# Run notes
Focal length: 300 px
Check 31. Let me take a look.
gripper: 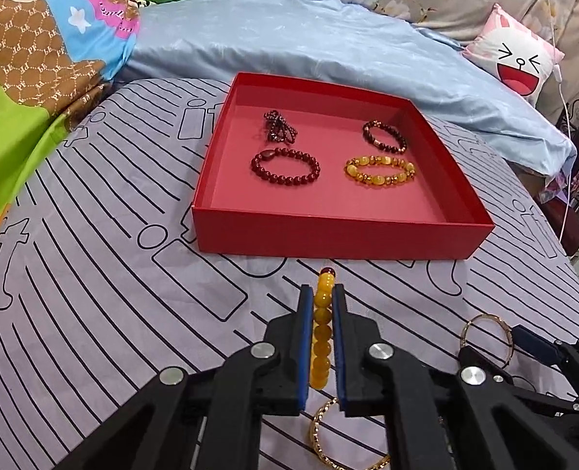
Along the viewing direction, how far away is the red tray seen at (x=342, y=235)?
The camera is 207 millimetres from the red tray seen at (x=342, y=235).
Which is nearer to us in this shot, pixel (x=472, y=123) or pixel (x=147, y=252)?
I'd say pixel (x=147, y=252).
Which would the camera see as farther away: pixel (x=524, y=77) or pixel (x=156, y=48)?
Pixel (x=524, y=77) lies farther out.
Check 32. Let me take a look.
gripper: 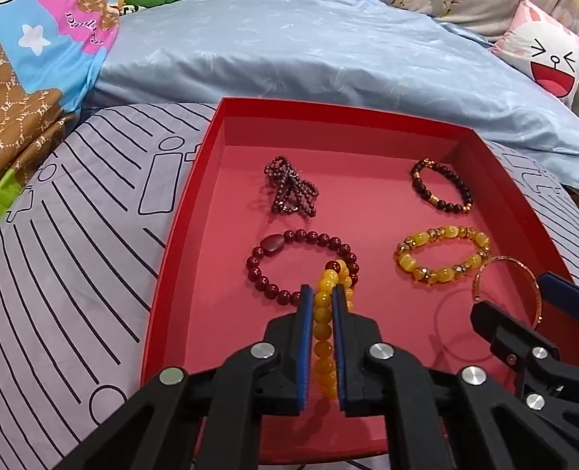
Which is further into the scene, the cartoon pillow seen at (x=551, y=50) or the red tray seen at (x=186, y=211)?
The cartoon pillow is further.
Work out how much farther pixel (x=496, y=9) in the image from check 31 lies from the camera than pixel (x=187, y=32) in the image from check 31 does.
Something like 298 millimetres.
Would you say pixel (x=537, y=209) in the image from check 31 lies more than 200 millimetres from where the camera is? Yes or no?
Yes.
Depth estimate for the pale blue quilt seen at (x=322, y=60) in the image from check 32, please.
Estimated at 348 millimetres.
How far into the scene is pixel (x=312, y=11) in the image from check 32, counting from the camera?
607 millimetres or so.
